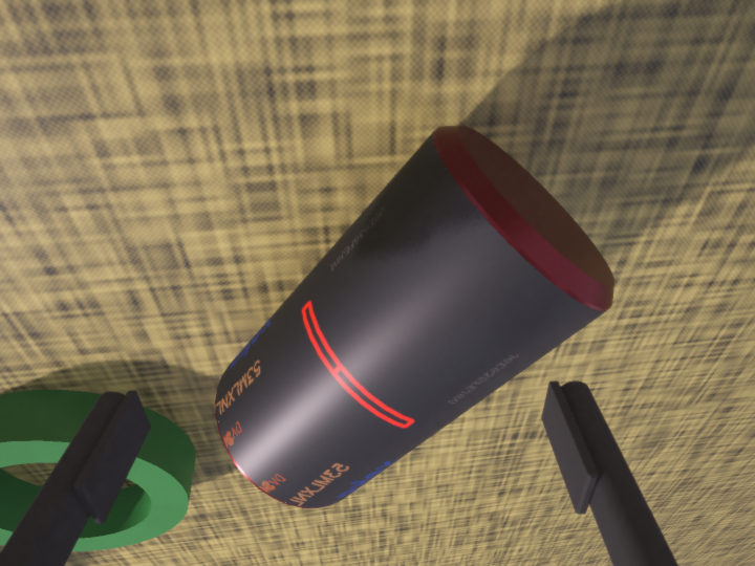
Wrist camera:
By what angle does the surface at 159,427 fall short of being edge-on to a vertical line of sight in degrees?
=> 0
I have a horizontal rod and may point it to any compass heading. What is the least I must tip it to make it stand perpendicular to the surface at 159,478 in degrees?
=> 90
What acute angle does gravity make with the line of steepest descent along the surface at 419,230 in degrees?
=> 27
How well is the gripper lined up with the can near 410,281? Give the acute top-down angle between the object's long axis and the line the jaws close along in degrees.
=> 50
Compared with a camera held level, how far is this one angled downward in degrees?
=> 47
